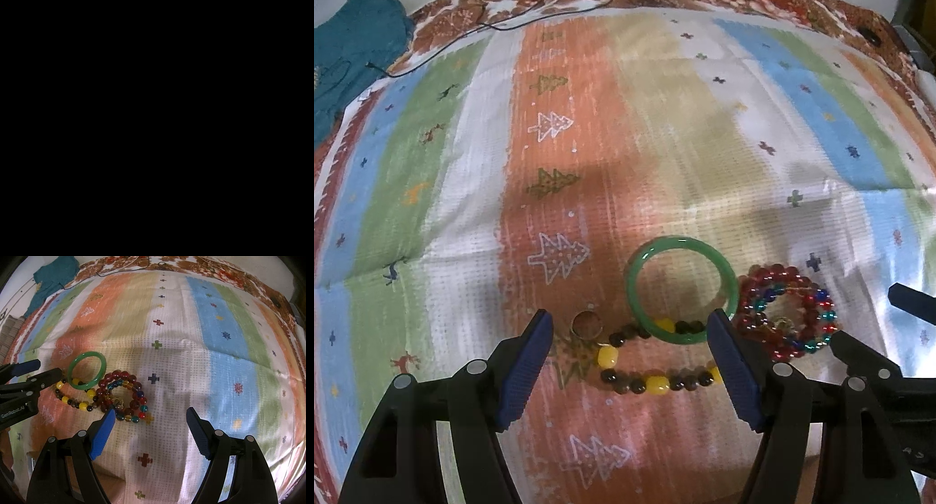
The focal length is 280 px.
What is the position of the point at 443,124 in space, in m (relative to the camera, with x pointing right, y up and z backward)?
(-0.203, 0.140, -0.235)

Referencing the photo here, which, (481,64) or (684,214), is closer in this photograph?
(684,214)

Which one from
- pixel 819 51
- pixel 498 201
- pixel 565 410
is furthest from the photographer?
pixel 819 51

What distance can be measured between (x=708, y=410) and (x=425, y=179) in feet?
0.990

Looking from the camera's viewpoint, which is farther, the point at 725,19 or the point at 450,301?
the point at 725,19

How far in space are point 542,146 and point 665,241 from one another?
132 mm

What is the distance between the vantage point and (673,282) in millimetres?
179

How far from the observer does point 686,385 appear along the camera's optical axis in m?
0.152

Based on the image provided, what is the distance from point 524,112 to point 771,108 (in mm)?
258

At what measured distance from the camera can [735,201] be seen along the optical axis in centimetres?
19.6

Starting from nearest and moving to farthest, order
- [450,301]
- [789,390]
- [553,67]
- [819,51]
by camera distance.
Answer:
[789,390]
[450,301]
[553,67]
[819,51]

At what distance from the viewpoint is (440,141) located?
0.225 meters

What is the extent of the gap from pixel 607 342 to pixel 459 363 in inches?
4.10

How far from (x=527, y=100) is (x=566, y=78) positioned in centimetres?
5.2

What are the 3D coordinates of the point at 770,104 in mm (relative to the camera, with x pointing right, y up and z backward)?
(161, 164, -244)

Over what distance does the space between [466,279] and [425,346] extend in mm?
62

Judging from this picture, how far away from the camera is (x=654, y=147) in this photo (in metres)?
0.217

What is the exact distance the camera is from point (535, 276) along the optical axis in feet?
0.582

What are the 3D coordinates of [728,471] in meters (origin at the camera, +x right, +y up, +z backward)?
(0.067, -0.145, -0.129)

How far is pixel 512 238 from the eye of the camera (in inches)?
7.20

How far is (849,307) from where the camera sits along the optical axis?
0.541 ft

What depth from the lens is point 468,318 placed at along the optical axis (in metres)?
0.162
